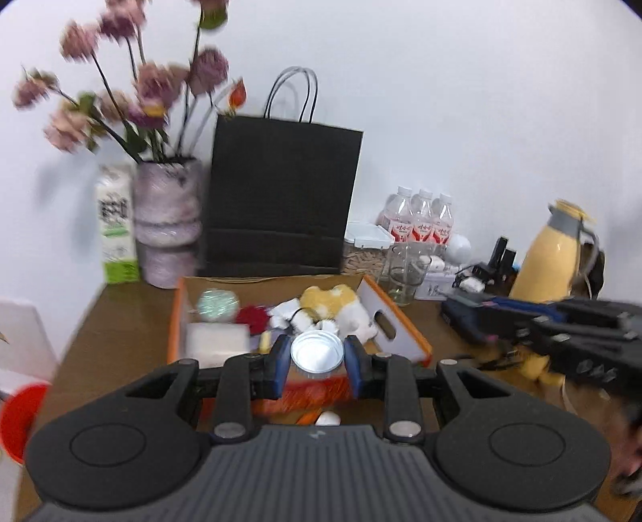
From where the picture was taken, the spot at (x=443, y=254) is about 700 millimetres away.
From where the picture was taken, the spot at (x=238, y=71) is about 462 millimetres away.
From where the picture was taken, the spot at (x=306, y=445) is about 55 millimetres away.
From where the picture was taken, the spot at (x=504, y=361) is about 467 millimetres away.
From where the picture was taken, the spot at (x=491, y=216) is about 744 millimetres away.
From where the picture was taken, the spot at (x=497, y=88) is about 568 millimetres away.
